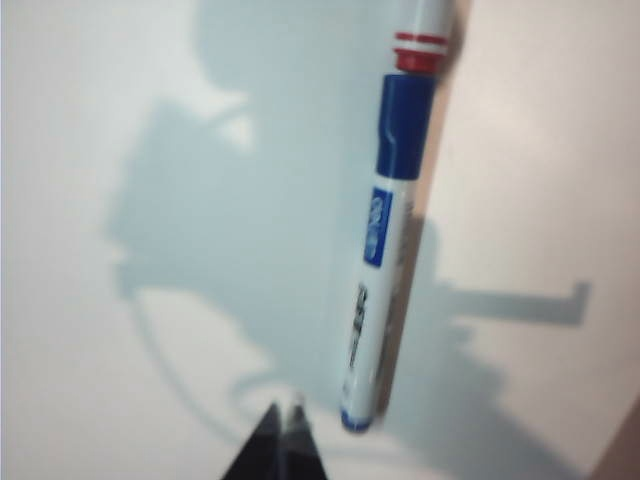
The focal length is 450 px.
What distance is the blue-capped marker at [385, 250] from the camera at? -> Roughly 15.6 cm.
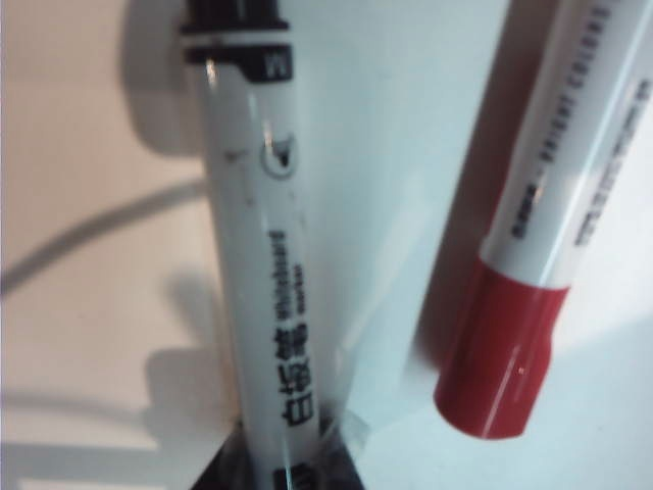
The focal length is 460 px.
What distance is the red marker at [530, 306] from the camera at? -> Roughly 7.4 cm.
